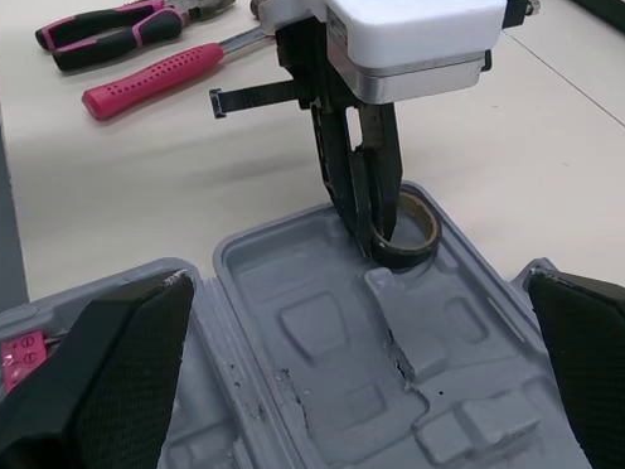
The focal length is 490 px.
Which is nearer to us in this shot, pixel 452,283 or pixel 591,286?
pixel 591,286

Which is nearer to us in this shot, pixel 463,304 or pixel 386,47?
pixel 386,47

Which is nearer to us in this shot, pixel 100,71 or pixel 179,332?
pixel 179,332

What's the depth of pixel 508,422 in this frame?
Pixel 508,422 sits about 0.198m away.

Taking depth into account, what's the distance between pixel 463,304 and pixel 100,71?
Estimated: 0.296m.

